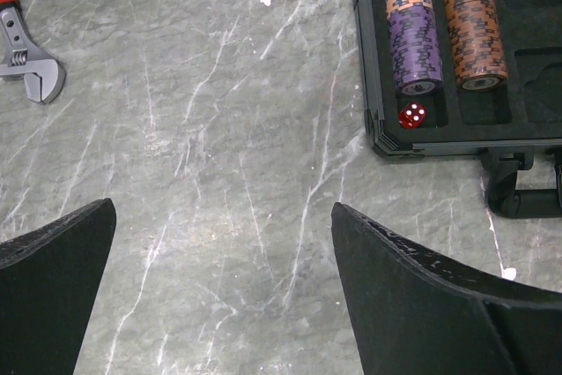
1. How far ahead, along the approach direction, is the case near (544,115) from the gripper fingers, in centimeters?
~15.9 cm
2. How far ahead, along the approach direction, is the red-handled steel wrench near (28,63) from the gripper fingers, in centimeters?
~25.4 cm
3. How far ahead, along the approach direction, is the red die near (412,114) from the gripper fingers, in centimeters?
~16.3 cm
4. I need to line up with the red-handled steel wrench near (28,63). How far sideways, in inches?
left by 8.6 in
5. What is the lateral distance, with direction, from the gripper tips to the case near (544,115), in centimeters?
right by 26.9 cm
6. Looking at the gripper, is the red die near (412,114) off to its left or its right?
right
